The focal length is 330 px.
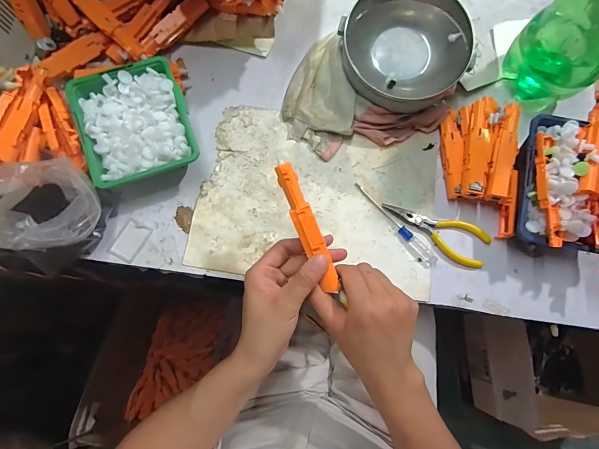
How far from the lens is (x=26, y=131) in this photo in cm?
36.1

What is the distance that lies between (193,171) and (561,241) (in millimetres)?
407

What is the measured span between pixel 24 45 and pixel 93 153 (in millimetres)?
179

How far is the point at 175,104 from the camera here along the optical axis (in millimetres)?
361

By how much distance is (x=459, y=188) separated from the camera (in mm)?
380

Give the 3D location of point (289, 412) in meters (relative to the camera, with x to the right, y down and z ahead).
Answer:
(-0.012, 0.228, 0.401)

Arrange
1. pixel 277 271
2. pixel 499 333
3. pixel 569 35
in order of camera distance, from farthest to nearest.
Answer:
pixel 499 333
pixel 569 35
pixel 277 271

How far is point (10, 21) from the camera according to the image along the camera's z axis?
383 mm

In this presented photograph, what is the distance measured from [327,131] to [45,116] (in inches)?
12.29

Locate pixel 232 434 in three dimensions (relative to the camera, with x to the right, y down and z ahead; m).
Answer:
(-0.080, 0.250, 0.395)

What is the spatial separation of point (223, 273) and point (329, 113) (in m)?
0.225

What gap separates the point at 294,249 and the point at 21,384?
84.4 centimetres

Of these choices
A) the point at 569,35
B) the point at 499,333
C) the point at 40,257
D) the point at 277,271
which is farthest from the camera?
the point at 499,333

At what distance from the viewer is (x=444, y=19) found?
0.383 metres

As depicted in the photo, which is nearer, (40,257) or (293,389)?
(40,257)

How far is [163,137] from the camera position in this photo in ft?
1.167

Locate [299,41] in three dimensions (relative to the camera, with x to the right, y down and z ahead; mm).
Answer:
(0, -242, 443)

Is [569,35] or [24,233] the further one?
[569,35]

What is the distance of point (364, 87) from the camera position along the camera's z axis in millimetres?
390

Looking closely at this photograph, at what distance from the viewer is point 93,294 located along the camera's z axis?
870mm

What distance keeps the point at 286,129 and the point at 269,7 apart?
129mm

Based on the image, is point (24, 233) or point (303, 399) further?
point (303, 399)

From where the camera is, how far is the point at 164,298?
3.197 feet
